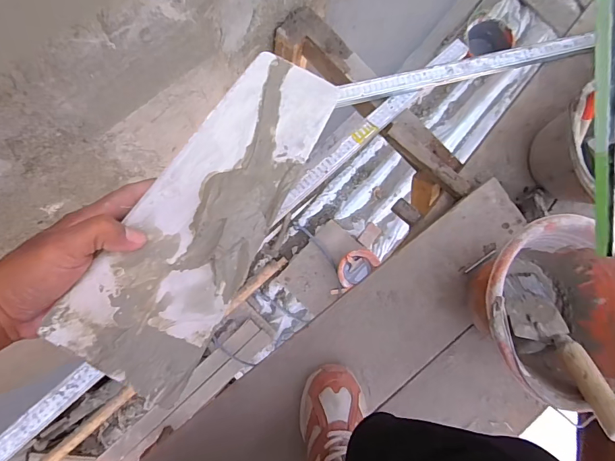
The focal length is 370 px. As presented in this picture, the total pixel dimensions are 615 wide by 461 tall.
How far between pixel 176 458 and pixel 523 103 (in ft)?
3.032

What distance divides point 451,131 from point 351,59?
76.19 inches

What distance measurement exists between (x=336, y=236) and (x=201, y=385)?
125.3cm

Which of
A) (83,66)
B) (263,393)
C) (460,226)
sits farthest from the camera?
(460,226)

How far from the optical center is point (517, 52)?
0.797 metres

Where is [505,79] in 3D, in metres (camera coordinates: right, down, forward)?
(1.233, -0.943, 2.333)

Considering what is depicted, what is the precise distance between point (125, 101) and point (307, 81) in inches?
15.26

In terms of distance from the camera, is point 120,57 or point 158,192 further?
point 120,57

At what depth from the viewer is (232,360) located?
2.393m

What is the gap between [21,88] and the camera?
0.441 metres

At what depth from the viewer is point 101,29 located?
0.458 meters

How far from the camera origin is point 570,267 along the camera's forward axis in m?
0.626

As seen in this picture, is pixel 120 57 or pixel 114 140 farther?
pixel 114 140

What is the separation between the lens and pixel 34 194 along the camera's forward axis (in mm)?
615

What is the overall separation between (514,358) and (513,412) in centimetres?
22.4

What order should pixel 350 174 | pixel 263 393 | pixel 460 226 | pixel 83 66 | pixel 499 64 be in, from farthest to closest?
1. pixel 350 174
2. pixel 499 64
3. pixel 460 226
4. pixel 263 393
5. pixel 83 66

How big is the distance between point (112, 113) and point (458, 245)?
630 millimetres

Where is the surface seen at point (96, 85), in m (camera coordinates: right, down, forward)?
(-0.295, -0.202, 0.523)

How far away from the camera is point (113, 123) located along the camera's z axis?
616 mm

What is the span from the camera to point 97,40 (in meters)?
0.467

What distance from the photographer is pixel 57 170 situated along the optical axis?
0.615m

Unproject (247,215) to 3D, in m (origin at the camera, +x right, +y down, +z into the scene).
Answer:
(-0.048, -0.012, 0.299)

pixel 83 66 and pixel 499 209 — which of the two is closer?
pixel 83 66
